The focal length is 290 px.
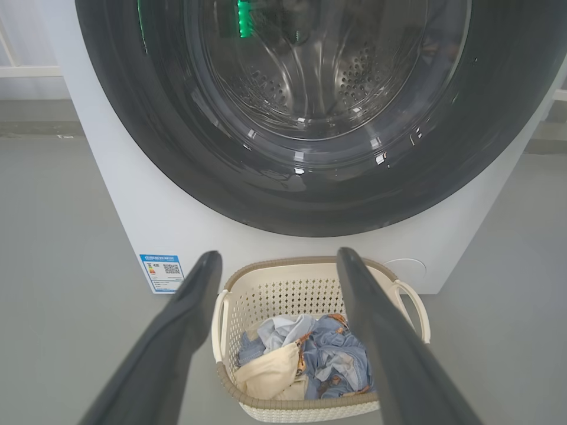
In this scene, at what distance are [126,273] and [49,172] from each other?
56.0cm

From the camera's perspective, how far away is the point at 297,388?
404 mm

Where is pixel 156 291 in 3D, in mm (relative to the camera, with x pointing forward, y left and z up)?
(563, 243, -152)

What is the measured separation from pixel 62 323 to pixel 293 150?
20.33 inches

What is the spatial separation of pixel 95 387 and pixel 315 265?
390 millimetres

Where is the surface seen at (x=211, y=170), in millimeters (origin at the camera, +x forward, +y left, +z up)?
(361, 89, 52)

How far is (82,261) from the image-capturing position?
2.090 ft

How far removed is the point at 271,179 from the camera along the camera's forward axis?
0.379 m

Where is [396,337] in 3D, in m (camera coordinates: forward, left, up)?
(0.071, -0.027, -0.030)

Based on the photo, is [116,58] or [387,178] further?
[387,178]

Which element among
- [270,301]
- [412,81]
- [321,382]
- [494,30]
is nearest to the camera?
[494,30]

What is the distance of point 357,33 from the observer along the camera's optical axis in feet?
1.100

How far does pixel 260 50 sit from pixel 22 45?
1.111 meters

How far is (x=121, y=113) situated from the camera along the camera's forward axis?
0.313 metres

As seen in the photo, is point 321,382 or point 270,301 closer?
point 321,382

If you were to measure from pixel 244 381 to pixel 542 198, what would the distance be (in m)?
1.048

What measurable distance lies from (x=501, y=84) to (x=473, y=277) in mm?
486

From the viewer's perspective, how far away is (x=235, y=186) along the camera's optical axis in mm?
375

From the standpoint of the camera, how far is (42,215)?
0.746m

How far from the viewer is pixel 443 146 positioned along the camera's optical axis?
1.120ft

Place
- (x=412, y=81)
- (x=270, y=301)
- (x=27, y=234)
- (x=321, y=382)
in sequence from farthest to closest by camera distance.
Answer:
(x=27, y=234) → (x=270, y=301) → (x=321, y=382) → (x=412, y=81)

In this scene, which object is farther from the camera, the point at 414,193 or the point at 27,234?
the point at 27,234

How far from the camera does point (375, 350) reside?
7.4cm
